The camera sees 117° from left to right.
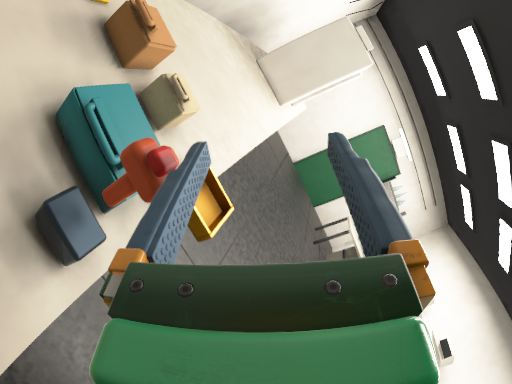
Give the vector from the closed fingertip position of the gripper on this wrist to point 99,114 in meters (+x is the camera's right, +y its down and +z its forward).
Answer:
(-0.185, -0.058, 0.070)

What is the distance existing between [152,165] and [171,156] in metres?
0.016

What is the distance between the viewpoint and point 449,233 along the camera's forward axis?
14.794 feet

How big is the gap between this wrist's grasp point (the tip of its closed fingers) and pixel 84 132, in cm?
23.2

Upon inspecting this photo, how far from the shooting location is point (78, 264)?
0.758 feet

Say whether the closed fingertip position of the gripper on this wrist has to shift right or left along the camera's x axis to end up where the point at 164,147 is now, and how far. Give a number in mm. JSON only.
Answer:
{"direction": "left", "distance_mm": 71}

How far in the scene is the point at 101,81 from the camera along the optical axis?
0.346m

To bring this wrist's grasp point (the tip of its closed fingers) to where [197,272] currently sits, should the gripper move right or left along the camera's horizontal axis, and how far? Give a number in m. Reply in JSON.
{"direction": "left", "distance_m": 0.024}

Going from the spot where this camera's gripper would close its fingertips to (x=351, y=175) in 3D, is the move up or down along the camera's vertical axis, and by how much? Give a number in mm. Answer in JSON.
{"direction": "down", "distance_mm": 22}

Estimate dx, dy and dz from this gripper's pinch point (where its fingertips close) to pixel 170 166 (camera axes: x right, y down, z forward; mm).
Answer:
(-66, 13, -3)

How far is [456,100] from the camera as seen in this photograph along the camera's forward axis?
2522mm

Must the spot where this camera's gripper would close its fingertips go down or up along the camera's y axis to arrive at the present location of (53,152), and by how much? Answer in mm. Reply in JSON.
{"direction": "up", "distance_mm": 20}

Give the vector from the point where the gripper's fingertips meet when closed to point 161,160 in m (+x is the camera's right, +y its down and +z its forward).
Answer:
(-0.070, 0.009, -0.010)

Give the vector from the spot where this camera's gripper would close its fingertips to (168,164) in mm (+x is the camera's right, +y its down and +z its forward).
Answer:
(-67, 12, -5)

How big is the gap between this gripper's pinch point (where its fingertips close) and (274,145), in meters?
4.425

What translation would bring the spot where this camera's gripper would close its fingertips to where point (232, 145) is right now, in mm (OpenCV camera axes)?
(-78, -108, 565)

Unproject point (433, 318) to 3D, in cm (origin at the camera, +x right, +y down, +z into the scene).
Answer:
(297.4, 211.9, 307.1)

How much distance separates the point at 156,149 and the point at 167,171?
0.055 feet

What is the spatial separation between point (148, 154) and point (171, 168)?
1.9 cm

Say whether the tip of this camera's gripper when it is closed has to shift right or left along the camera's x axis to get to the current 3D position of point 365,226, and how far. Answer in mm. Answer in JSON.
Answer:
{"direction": "right", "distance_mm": 35}
